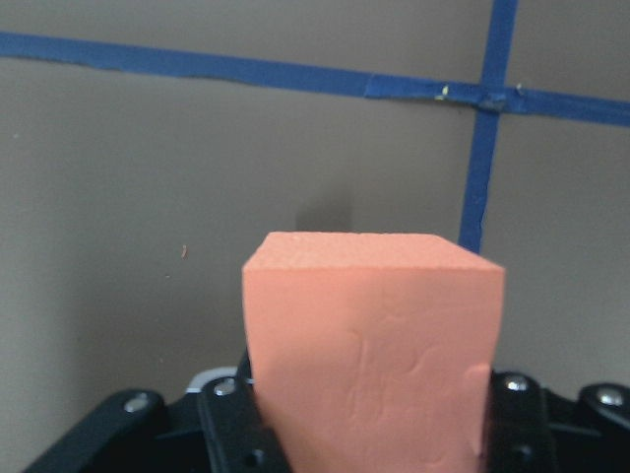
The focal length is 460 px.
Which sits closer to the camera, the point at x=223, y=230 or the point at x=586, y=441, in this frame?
The point at x=586, y=441
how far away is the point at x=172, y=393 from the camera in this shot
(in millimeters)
192 mm
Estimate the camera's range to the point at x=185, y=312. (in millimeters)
189 mm
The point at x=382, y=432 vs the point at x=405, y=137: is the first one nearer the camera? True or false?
True
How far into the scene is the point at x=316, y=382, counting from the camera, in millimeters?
111 mm
